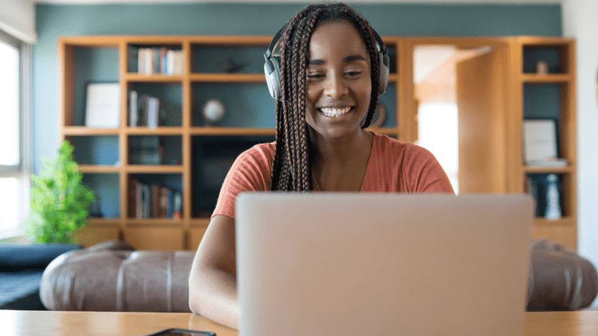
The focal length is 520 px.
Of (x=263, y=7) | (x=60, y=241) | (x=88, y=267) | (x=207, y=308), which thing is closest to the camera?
(x=207, y=308)

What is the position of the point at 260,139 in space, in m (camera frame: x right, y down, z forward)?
(-0.35, -0.26, 4.77)

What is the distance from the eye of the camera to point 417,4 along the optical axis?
4.78m

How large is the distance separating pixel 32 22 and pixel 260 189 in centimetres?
438

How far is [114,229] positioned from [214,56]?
1.79 meters

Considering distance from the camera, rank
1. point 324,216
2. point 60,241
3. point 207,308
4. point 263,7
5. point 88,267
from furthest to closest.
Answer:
point 263,7 > point 60,241 > point 88,267 > point 207,308 > point 324,216

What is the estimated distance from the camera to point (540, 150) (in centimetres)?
474

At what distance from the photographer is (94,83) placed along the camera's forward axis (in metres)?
4.77

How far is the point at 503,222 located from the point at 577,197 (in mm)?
4639

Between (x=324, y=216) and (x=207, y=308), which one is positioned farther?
(x=207, y=308)

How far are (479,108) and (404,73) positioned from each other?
995mm

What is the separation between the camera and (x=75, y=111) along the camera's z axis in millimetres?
4799

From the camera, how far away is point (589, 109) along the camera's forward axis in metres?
4.39

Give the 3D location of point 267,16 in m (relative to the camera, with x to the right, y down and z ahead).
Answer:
(-0.29, -1.38, 4.75)

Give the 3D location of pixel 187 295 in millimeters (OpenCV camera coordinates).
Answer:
(-326, 371, 1517)

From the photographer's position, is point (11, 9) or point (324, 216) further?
point (11, 9)

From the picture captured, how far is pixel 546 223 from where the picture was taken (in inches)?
179

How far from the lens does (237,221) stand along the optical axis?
508 millimetres

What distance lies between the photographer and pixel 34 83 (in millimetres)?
4695

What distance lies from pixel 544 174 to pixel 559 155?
23cm

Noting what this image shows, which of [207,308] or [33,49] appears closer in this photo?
[207,308]

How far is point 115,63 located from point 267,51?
3.97m

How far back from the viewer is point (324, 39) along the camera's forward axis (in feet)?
3.67
